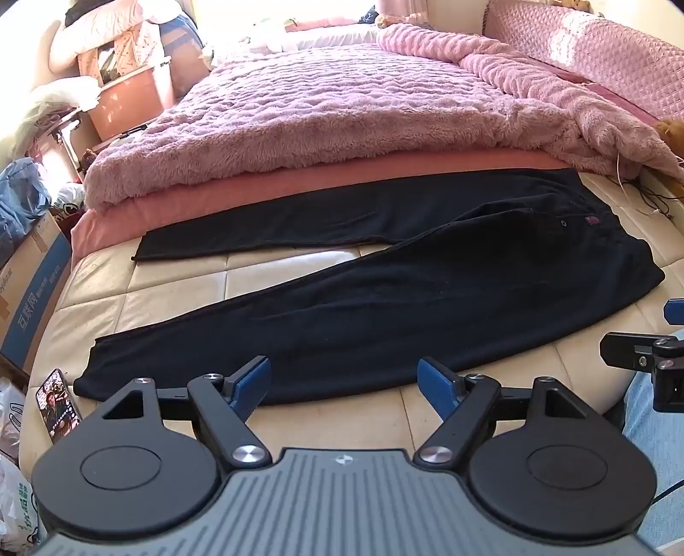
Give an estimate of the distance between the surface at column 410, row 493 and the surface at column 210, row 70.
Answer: Roughly 245.5 cm in a straight line.
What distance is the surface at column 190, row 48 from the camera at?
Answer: 161.2 cm from the camera.
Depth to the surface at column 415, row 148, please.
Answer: Its depth is about 62.1 cm.
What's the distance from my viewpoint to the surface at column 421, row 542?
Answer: Approximately 3.8 cm.
